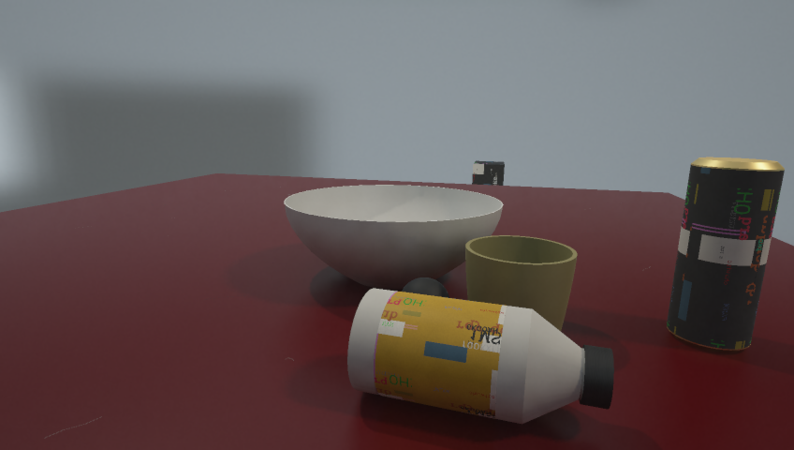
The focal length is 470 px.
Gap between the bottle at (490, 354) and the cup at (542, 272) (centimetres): 4.4 centimeters
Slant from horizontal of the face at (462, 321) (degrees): 28°
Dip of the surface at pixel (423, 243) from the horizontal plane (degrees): 69°
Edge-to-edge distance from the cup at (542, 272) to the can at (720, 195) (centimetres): 7.5 centimeters
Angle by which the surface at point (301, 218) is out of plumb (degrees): 8°
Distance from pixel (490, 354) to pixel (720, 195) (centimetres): 20.6 centimeters
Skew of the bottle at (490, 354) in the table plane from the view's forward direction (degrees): 72°
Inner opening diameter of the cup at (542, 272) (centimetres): 7.5 centimeters
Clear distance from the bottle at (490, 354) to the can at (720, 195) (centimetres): 12.7 centimeters
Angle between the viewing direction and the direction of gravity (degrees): 77°
